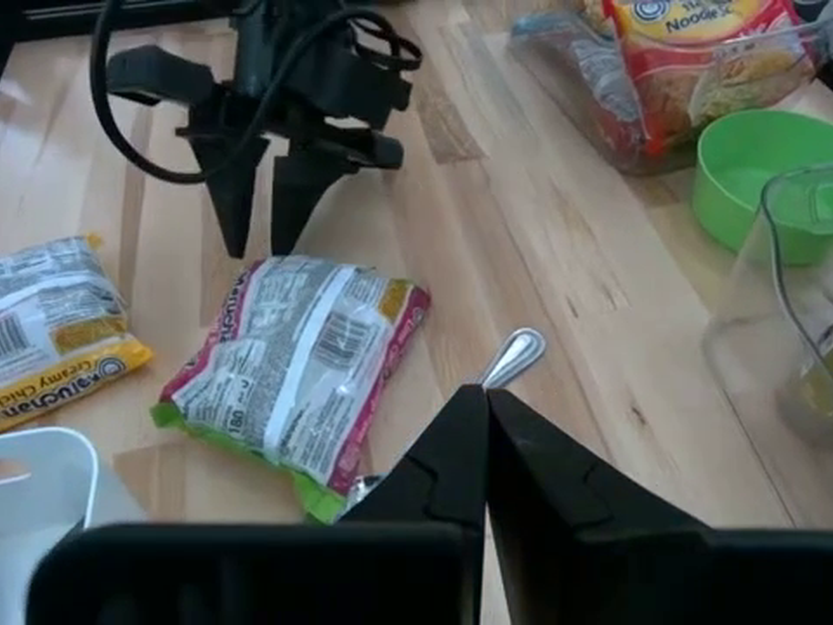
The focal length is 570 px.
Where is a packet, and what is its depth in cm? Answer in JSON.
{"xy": [273, 393], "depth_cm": 27.5}
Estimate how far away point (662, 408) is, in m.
0.310
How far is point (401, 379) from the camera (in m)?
0.324
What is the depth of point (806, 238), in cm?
33.4
